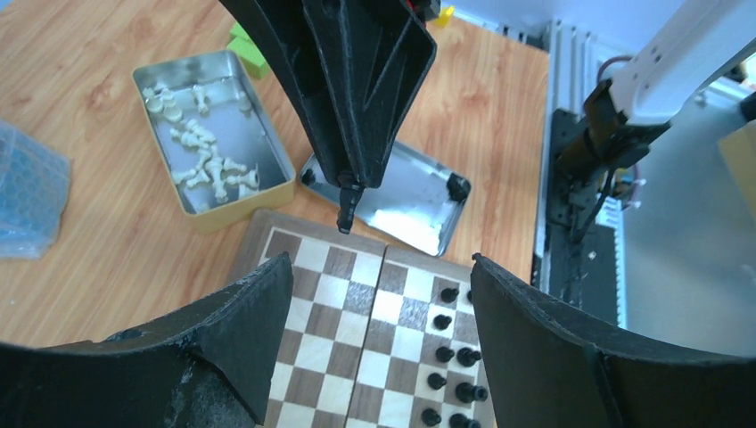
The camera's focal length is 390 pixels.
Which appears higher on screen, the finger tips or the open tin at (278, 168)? In the picture, the open tin at (278, 168) appears higher than the finger tips.
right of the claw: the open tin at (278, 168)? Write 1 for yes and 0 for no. 0
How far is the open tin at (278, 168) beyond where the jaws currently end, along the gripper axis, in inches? Still 9.8 in.
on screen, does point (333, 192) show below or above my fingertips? In the picture, point (333, 192) is above the fingertips.
